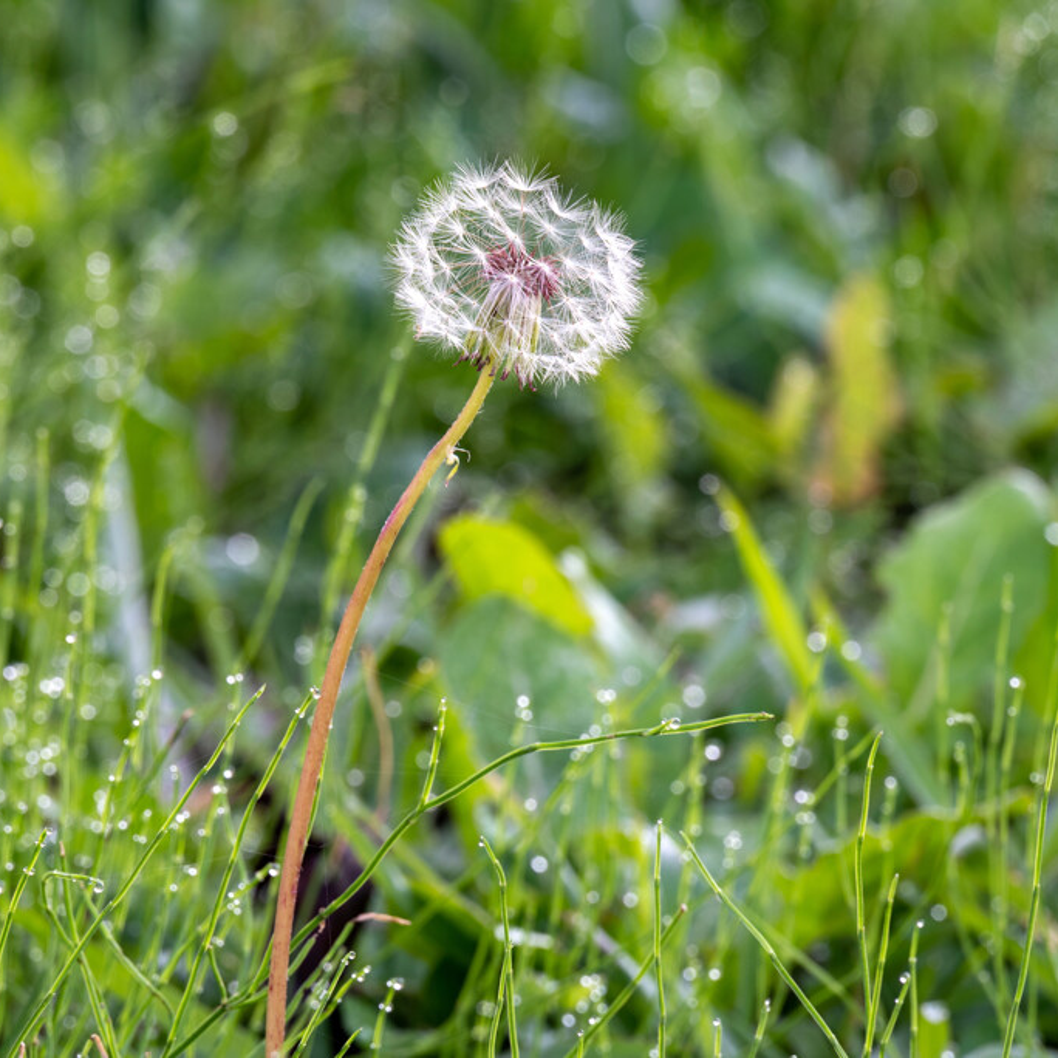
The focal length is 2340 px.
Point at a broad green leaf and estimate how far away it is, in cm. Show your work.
Pixel: (969, 588)
Opposite edges: (905, 703), (1032, 477)
Span in the image = √((1032 - 905)² + (703 - 477)²) = 259 px
Actual span ≈ 6.0 cm
Depth = focal length × actual span / span in the image = 2340 × 6.0 / 259 = 54.2 cm
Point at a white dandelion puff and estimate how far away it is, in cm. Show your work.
Pixel: (517, 274)
Opposite edges: (402, 226), (628, 325)
Span in the image = √((628 - 402)² + (325 - 226)²) = 247 px
Actual span ≈ 3.7 cm
Depth = focal length × actual span / span in the image = 2340 × 3.7 / 247 = 35.1 cm
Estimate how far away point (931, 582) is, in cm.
54.6
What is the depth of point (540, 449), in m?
0.71
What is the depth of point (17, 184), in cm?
72.2
